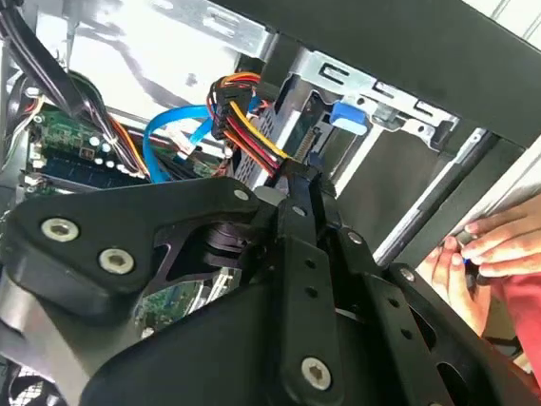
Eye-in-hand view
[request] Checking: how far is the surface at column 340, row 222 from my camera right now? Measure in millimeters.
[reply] about 138 millimeters
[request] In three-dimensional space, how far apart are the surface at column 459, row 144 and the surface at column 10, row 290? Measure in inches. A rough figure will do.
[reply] about 7 inches
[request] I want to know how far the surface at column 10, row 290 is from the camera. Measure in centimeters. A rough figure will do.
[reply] about 7 centimeters
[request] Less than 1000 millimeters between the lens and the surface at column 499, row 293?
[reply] yes
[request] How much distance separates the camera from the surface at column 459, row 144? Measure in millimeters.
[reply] about 176 millimeters
